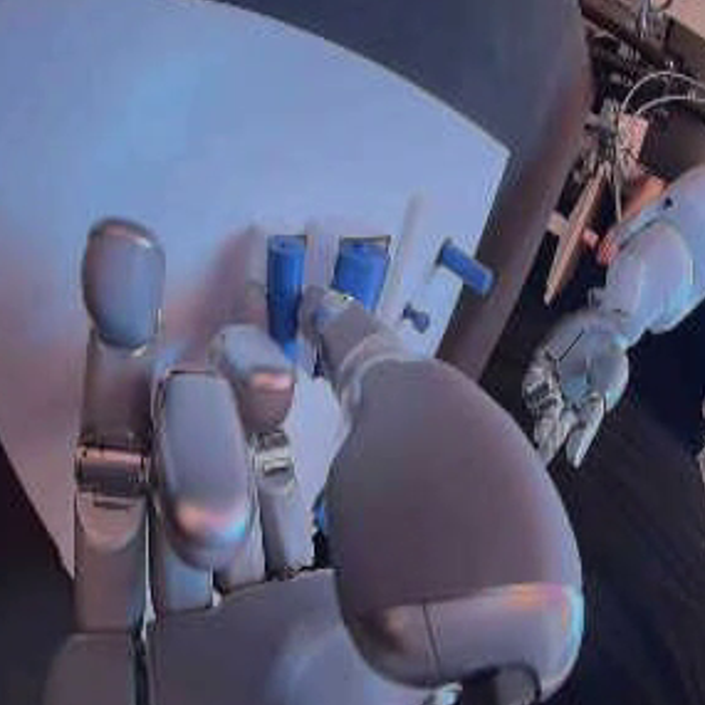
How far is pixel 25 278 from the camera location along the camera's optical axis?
73 millimetres

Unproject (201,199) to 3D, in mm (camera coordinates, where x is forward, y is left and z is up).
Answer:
(113, 56, 47)

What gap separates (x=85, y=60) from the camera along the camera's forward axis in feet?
0.203

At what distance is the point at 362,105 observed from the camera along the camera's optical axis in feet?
0.488

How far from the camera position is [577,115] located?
0.461m

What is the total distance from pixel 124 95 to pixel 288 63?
0.207 feet

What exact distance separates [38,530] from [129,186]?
0.137 m

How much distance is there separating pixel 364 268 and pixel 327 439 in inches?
6.14

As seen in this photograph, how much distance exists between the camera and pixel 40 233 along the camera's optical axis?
72 mm

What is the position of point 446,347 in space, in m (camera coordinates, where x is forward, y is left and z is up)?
(0.421, -0.121, 0.006)

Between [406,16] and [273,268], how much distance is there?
0.423 feet

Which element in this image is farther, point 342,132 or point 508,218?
point 508,218

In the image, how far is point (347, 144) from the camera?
0.504 feet

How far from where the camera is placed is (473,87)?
0.210 meters

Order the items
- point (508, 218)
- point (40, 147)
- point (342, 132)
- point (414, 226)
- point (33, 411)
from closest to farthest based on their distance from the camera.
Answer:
point (40, 147) < point (33, 411) < point (342, 132) < point (414, 226) < point (508, 218)

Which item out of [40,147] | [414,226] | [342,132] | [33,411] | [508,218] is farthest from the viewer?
[508,218]

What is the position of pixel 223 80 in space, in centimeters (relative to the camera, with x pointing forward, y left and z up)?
(9.8, 4.3, 7.8)

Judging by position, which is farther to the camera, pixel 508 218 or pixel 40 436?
pixel 508 218

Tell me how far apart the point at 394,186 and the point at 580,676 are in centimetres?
114.7

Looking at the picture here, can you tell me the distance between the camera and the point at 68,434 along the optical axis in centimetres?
10.5

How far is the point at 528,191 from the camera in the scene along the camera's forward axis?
40.9cm

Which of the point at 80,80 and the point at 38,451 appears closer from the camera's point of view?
the point at 80,80

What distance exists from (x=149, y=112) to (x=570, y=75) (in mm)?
514
